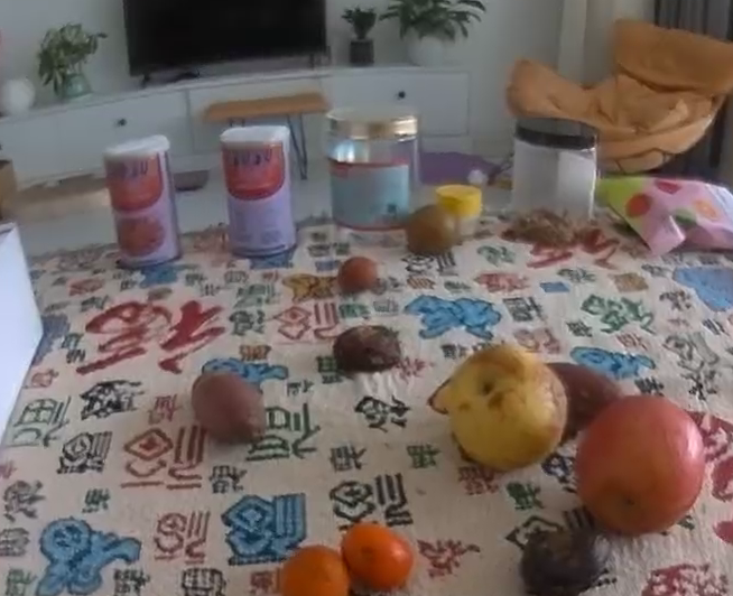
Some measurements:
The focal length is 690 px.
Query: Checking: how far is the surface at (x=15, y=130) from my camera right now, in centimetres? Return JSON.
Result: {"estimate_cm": 272.2}
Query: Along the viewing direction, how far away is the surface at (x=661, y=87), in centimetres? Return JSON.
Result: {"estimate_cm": 230.1}
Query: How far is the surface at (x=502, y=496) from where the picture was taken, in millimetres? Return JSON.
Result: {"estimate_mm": 349}
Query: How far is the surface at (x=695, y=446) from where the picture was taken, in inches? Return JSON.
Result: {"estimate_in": 11.6}
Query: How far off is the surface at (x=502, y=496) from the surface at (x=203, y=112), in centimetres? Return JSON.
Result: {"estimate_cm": 273.3}
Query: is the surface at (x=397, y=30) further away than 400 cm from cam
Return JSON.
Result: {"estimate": false}
